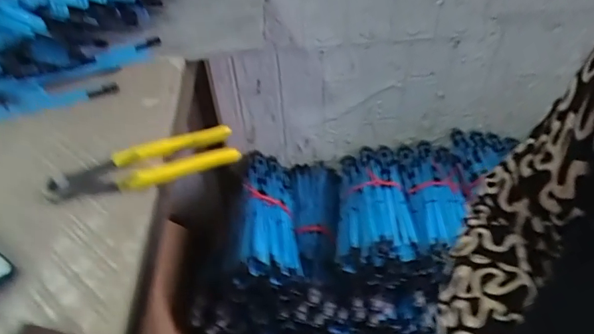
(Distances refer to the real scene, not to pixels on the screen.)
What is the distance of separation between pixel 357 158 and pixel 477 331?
0.602m

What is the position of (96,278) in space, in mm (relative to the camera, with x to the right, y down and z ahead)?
(-147, 82, 323)

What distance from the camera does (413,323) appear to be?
2.633 ft

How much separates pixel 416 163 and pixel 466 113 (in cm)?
14.3

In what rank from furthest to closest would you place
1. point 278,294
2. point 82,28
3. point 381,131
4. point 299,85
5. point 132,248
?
1. point 381,131
2. point 299,85
3. point 278,294
4. point 82,28
5. point 132,248

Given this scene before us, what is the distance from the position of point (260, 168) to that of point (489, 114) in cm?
45.7

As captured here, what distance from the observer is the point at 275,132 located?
904mm

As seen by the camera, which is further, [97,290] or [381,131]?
[381,131]

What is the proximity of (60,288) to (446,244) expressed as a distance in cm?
53.7

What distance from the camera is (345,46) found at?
2.499 ft

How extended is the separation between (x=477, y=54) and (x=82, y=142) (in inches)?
25.77

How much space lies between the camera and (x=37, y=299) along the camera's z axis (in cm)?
31.0

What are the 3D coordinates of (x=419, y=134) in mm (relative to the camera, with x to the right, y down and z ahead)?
(248, -66, 900)

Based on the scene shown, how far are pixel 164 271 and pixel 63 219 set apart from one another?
1.278 ft

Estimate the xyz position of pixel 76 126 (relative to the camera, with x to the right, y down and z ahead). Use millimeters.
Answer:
(-231, -42, 461)

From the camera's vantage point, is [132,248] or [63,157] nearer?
[132,248]

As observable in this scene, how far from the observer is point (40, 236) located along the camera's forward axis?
1.154 ft

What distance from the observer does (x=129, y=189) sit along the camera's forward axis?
384mm

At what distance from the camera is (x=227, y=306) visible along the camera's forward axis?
714mm

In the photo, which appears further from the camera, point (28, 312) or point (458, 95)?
point (458, 95)

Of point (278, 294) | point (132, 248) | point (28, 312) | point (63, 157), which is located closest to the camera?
point (28, 312)

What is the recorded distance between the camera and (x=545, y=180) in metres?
0.293

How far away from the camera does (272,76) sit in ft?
2.525
